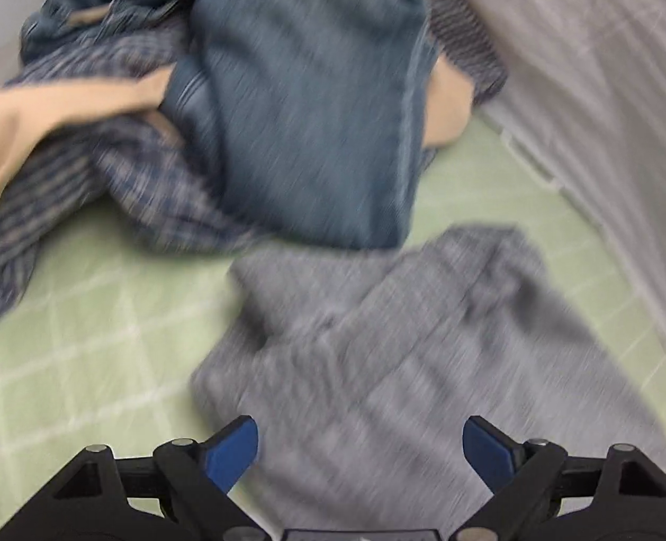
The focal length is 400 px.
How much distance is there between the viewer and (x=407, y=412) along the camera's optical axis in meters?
0.185

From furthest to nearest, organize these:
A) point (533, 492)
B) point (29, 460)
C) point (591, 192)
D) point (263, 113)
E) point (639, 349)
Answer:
point (591, 192) > point (639, 349) > point (263, 113) > point (29, 460) > point (533, 492)

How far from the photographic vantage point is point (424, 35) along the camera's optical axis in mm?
285

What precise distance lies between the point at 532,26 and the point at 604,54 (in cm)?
9.5

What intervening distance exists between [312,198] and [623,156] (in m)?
0.393

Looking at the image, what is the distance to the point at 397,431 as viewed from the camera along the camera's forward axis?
6.99 inches

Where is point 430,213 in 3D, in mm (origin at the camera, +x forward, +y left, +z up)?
(315, -78, 48)

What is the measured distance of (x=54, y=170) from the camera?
16.7cm

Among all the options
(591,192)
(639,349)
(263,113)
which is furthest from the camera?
(591,192)

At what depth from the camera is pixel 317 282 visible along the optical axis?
0.713 feet

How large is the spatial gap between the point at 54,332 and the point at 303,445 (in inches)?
6.16

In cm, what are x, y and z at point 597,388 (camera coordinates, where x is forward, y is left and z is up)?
(25.8, -21.5, -8.9)

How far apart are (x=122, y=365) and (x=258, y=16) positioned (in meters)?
0.241

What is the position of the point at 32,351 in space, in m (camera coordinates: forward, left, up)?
(0.175, 0.173, -0.038)

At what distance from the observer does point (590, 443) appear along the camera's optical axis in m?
0.229

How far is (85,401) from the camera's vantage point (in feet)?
0.561

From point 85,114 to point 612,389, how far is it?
1.345ft

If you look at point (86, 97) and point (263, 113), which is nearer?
point (86, 97)

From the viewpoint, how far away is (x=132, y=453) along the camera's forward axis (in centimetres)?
16.5

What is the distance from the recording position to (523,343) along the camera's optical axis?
25.0 centimetres

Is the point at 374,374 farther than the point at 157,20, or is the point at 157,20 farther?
the point at 157,20

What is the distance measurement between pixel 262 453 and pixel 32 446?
0.129 metres
